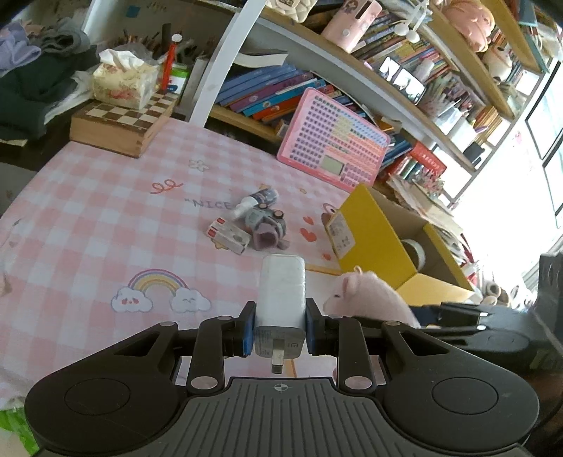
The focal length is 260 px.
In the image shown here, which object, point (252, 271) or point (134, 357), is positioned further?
point (252, 271)

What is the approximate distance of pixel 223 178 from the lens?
456mm

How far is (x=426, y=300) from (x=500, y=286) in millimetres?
1936

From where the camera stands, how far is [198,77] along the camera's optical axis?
0.538 metres

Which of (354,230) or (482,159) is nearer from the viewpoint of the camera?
(354,230)

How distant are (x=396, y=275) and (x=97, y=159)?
47.6 cm

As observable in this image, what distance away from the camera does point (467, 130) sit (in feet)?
2.129

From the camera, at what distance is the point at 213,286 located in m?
0.288

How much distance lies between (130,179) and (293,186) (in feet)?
1.153

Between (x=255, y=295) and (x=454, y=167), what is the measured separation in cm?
105.3

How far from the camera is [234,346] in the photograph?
0.095 metres

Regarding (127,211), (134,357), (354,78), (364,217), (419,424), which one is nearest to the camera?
(419,424)

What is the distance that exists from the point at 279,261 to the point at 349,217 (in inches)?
13.27

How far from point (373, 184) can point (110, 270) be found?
0.804 meters

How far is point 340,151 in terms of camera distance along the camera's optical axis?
0.683m

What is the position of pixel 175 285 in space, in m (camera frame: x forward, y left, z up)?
(0.263, 0.114, -0.046)

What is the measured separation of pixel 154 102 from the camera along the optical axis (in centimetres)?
44.0

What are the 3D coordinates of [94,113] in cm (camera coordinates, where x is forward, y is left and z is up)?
(31.6, 31.3, 21.6)

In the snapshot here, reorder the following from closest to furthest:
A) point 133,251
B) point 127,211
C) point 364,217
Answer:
point 133,251 < point 127,211 < point 364,217

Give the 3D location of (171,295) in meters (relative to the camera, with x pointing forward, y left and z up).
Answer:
(0.253, 0.115, -0.054)

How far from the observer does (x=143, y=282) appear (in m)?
0.244

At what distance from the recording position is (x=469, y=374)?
0.053 meters
